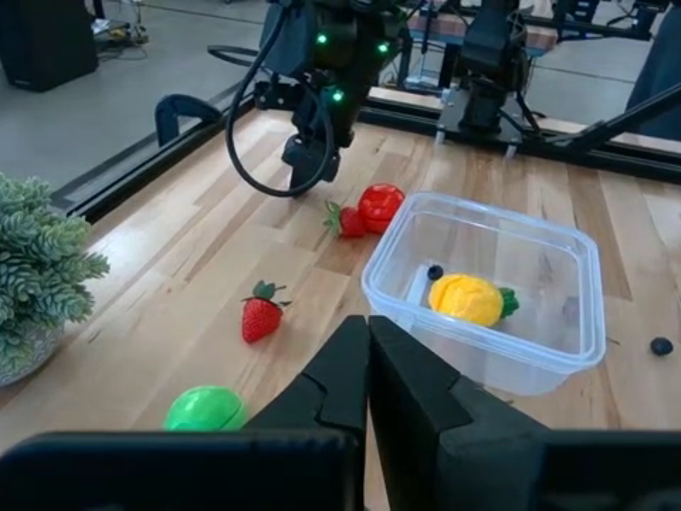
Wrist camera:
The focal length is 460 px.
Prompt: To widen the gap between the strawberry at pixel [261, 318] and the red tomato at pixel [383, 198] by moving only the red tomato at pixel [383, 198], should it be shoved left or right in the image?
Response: right

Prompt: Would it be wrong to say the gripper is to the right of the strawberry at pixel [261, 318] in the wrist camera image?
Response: no

